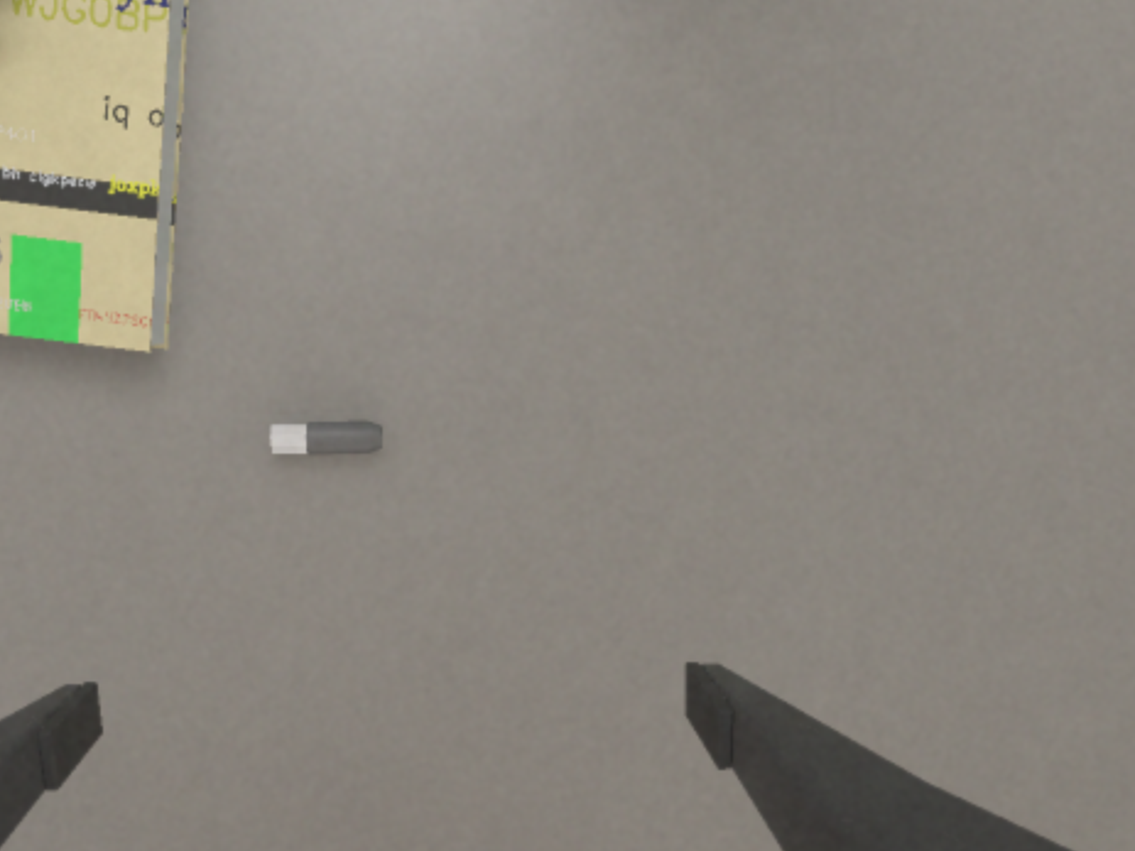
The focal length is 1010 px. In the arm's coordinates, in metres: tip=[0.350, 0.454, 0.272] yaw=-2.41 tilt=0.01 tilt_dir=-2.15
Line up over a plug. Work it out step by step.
Plug: pixel (327, 437)
Where the gripper would land: (413, 461)
Offset right in the image: about -0.035 m
Offset up in the image: about 0.013 m
Image right, in the arm's axes = (cos(yaw), sin(yaw)) = (cos(-2.41), sin(-2.41)) = (-0.744, -0.668)
Image up, in the arm's axes = (-sin(yaw), cos(yaw)) = (0.668, -0.744)
Move = offset right * image right + offset up * image up = -0.035 * (-0.744, -0.668) + 0.013 * (0.668, -0.744) = (0.035, 0.014) m
Target = tip + move = (0.350, 0.454) + (0.035, 0.014) = (0.385, 0.468) m
Length of the move = sqrt(0.035^2 + 0.014^2) = 0.038 m
Lined up already (within 0.02 m)? 0.038 >= 0.02, so no
